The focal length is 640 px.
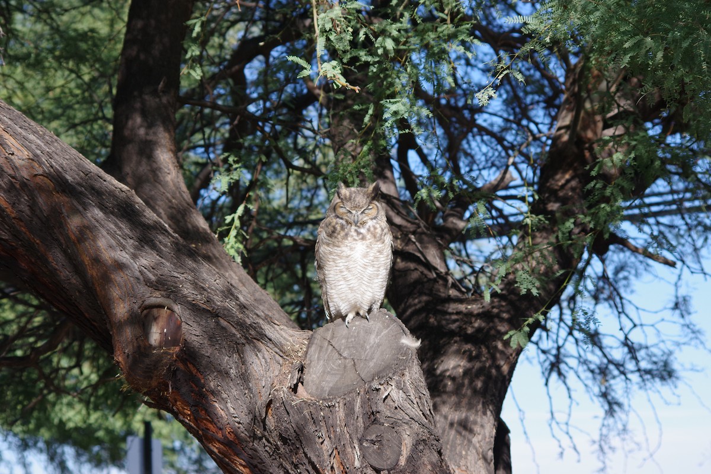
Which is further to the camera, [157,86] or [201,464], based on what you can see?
[201,464]

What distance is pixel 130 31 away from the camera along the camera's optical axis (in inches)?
169

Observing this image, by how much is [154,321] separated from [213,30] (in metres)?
3.44

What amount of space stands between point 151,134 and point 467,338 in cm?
241

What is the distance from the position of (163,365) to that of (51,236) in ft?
2.39

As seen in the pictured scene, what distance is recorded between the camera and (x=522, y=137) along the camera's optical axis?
5297 millimetres

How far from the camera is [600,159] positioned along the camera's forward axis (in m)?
3.86

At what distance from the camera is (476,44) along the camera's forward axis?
134 inches

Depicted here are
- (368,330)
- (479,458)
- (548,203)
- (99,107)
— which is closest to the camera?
(368,330)

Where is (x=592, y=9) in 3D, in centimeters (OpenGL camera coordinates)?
(99, 96, -268)

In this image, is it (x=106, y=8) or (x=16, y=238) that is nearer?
(x=16, y=238)

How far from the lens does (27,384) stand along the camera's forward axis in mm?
6152

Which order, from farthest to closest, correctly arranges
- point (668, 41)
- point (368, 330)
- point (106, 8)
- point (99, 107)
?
point (106, 8) > point (99, 107) > point (368, 330) > point (668, 41)

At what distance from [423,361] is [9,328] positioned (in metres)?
5.11

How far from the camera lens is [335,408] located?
2615mm

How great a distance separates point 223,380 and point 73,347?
4.64 metres

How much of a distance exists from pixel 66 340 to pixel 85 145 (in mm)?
2083

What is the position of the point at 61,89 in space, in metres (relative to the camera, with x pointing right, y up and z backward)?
(-2.98, 1.50, -6.48)

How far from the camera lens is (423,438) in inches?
101

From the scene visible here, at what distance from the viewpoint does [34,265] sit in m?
2.72

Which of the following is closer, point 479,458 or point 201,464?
point 479,458

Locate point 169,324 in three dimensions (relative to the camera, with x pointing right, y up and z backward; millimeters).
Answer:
(-740, -350, -2543)

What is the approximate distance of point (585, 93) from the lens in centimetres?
431
